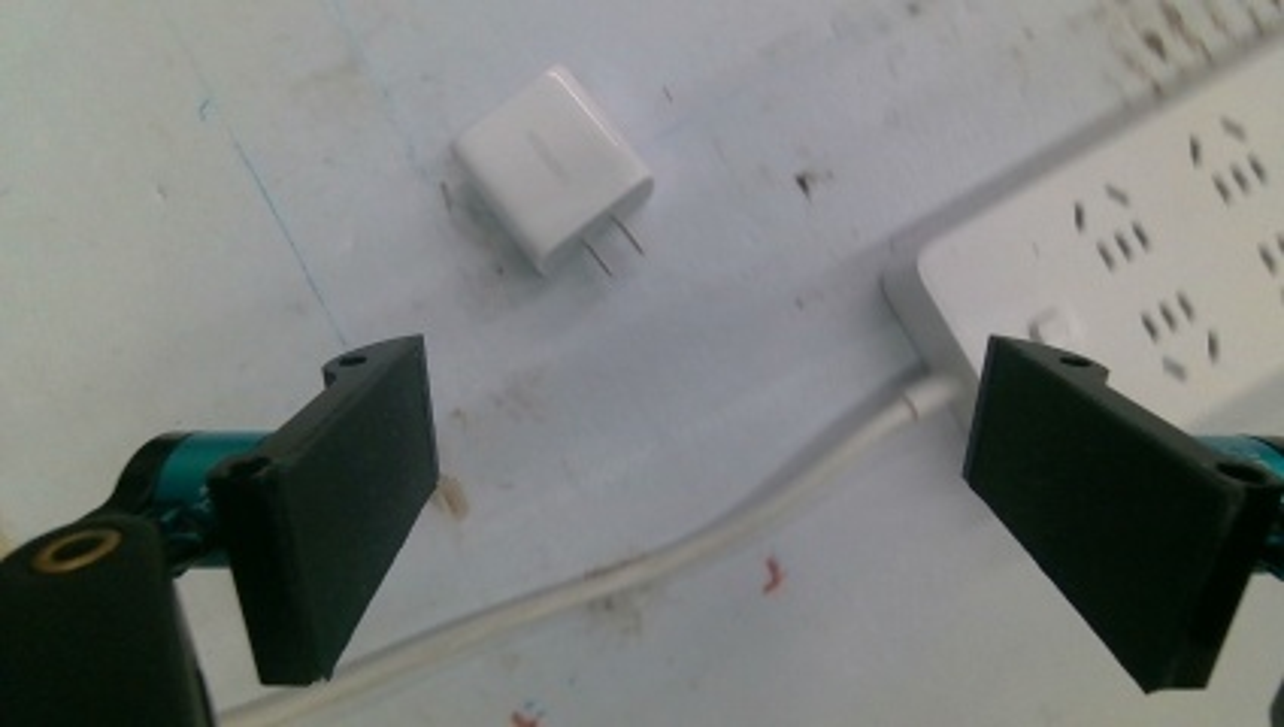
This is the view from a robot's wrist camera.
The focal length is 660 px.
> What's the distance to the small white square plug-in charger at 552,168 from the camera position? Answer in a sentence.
The range from the camera to the small white square plug-in charger at 552,168 is 8.1 inches.
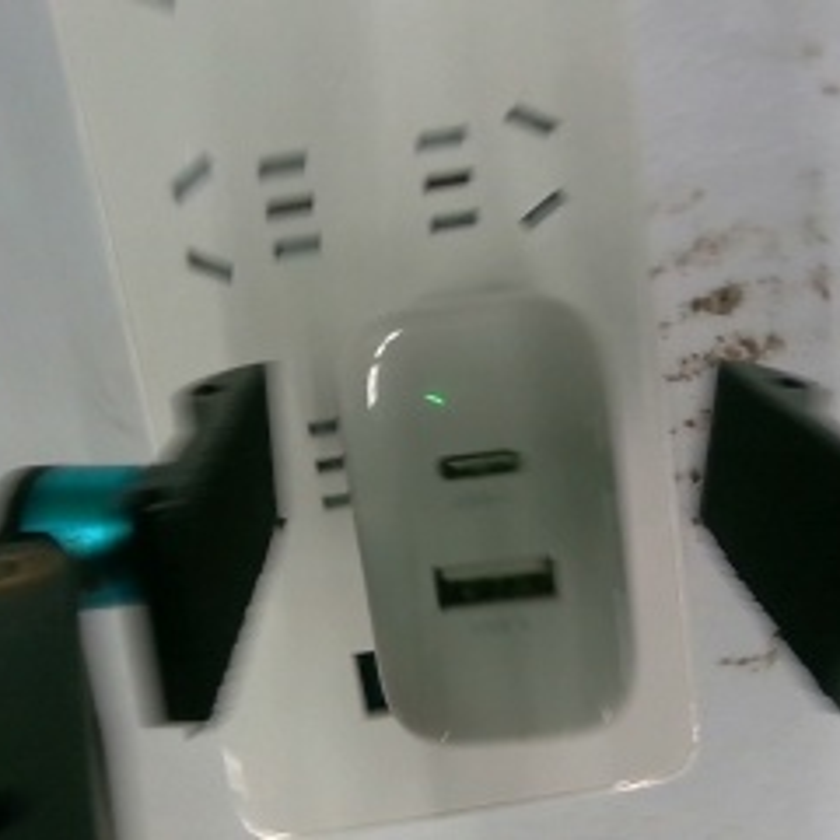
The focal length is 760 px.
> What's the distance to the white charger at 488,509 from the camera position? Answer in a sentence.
The range from the camera to the white charger at 488,509 is 4.7 inches.
